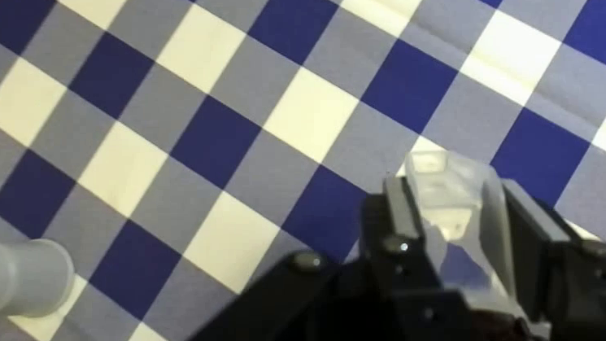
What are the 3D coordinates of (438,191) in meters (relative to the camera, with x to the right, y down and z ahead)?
(0.038, 0.006, 0.167)

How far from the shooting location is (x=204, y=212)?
1.151ft

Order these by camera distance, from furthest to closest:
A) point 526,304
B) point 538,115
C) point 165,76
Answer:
point 165,76, point 538,115, point 526,304

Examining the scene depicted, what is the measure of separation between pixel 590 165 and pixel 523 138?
0.123ft

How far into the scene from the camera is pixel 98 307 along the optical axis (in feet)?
1.161

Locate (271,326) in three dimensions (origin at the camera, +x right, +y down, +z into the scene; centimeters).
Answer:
(-0.5, 2.7, 10.3)

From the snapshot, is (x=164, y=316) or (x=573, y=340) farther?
(x=164, y=316)

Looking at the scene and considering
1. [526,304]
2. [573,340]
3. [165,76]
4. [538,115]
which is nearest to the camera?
[573,340]

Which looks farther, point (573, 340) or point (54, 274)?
point (54, 274)

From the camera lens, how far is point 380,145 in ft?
1.108

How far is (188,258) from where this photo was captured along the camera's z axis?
348 millimetres

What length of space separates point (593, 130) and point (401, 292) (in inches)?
10.14

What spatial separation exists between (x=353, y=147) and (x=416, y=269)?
0.225m

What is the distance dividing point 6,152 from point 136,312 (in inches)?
5.17

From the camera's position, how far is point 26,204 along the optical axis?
1.224 feet

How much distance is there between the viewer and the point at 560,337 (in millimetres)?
115

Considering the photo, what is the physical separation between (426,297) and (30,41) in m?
0.364

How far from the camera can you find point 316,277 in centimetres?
11.7

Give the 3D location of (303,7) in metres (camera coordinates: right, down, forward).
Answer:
(0.000, -0.099, 0.360)

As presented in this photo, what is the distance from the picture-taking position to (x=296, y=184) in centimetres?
34.3

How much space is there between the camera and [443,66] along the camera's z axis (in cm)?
33.8

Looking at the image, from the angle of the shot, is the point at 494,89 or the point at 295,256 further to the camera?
the point at 494,89

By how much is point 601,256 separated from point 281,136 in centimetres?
24.3
